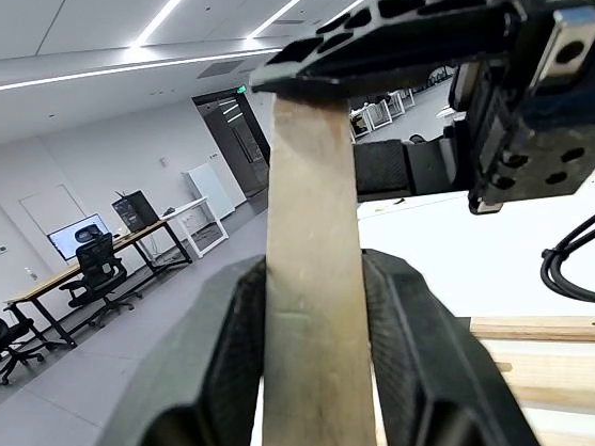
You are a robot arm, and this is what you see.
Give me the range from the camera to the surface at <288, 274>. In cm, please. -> Around 8.7 cm
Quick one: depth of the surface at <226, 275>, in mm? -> Around 77 mm
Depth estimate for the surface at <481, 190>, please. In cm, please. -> Around 13.4 cm
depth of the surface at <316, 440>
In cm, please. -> Around 7.1 cm
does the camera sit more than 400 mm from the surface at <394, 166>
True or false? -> False
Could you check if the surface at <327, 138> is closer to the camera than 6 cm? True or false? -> False
